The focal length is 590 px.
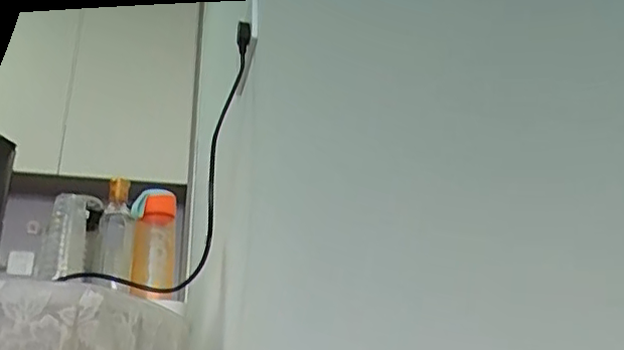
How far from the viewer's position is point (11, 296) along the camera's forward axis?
59.7 cm

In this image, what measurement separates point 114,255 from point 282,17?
0.55 meters

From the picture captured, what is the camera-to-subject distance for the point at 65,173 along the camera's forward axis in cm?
218.5

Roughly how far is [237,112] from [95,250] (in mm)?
350

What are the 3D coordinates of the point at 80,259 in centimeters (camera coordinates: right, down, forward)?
(-38.7, 14.2, 99.0)

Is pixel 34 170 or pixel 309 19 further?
pixel 34 170

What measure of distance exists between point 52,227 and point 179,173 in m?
1.04

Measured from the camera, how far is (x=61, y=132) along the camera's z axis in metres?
2.22

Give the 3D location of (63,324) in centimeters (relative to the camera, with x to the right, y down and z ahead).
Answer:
(-25.0, 15.0, 59.8)

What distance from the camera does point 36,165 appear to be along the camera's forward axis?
7.291 feet

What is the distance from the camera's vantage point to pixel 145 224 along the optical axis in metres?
1.03

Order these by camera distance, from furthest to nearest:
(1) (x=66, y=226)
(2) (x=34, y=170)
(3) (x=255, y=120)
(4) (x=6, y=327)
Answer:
(2) (x=34, y=170)
(1) (x=66, y=226)
(3) (x=255, y=120)
(4) (x=6, y=327)

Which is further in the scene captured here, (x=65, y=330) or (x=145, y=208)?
(x=145, y=208)

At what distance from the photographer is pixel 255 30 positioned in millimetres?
898

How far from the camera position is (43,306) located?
60.0 centimetres

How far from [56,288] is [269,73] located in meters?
0.39

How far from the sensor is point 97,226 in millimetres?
1049

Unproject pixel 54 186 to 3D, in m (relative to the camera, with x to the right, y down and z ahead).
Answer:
(-0.953, 0.043, 2.203)

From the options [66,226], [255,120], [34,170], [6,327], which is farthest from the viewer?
[34,170]

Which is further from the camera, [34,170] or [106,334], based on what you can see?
[34,170]

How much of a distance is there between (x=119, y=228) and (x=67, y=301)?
1.462 ft

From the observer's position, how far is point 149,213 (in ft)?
3.38

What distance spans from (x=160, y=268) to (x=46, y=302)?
1.367 ft
